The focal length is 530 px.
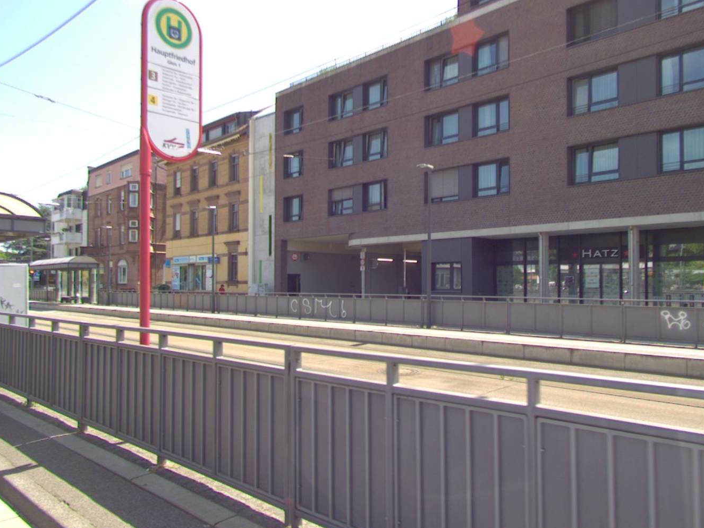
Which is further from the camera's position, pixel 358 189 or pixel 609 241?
pixel 358 189

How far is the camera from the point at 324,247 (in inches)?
1551

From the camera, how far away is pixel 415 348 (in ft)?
42.0

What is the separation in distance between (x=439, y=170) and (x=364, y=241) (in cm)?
612

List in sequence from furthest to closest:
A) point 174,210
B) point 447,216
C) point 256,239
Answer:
point 174,210 > point 256,239 > point 447,216

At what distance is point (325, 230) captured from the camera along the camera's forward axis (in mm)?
33094

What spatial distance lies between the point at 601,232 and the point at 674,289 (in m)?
3.74

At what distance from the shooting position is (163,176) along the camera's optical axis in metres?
55.1

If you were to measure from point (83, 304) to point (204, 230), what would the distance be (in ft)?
37.4

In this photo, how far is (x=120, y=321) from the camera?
2444 cm

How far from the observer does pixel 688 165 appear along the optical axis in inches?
767

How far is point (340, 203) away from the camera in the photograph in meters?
32.7

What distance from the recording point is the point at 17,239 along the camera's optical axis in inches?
460

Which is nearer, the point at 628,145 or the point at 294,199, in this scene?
the point at 628,145

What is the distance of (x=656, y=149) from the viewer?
65.5 feet

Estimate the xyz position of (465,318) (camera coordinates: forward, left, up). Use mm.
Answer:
(14575, -3135, -1464)

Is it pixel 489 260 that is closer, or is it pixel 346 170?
pixel 489 260

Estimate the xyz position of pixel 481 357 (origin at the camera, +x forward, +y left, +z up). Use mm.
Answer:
(11328, -2781, -1960)

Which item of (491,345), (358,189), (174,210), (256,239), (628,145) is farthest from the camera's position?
(174,210)

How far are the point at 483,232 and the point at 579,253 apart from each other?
441 centimetres

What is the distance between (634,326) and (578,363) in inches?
94.1

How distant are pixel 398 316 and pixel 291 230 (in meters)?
20.4

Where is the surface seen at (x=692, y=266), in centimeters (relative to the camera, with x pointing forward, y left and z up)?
(2079, -1363, -11)
